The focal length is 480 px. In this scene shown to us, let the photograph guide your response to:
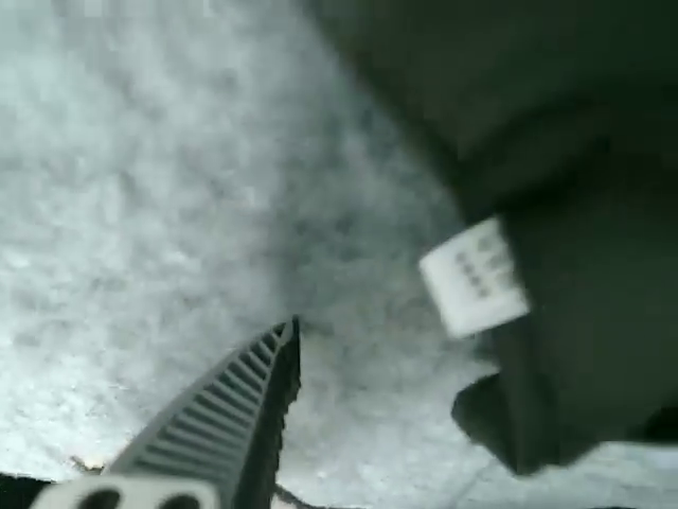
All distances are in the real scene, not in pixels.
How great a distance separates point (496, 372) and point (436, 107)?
3.03 inches

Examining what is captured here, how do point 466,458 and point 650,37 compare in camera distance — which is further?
point 466,458

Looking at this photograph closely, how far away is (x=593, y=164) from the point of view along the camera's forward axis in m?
0.078

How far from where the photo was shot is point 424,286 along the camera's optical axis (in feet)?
0.351

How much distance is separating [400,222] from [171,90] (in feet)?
0.160

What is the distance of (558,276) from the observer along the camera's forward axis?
0.087 metres

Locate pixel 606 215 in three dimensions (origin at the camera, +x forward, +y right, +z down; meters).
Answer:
(0.079, 0.044, -0.007)

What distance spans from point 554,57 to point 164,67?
62 mm

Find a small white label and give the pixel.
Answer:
(475, 277)

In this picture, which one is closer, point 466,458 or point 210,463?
point 210,463

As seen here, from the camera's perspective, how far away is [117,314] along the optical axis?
0.466ft

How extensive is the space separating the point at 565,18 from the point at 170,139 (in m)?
0.069

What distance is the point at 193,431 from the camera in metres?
0.088

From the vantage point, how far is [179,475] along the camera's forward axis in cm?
7.7

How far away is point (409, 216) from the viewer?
3.69 inches

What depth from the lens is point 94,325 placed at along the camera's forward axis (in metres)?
0.149

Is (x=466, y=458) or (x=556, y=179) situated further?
(x=466, y=458)

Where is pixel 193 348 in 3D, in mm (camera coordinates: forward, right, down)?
(147, -44, 28)
